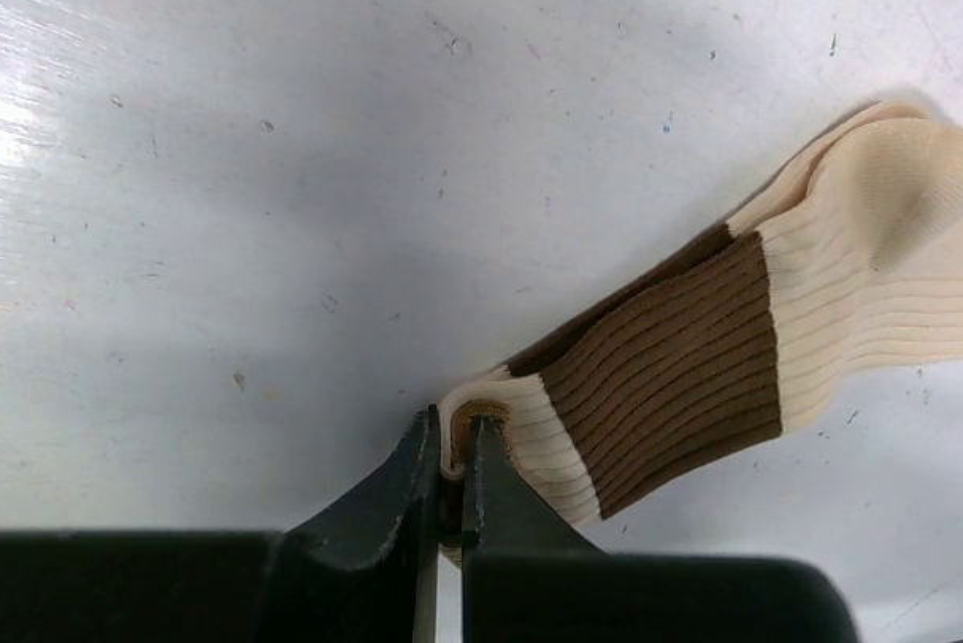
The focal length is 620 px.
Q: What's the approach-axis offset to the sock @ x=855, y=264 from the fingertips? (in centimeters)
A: Roughly 5.3 cm
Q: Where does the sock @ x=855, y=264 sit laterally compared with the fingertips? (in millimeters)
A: Right 112 mm
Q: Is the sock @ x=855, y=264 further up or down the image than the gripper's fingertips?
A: Up
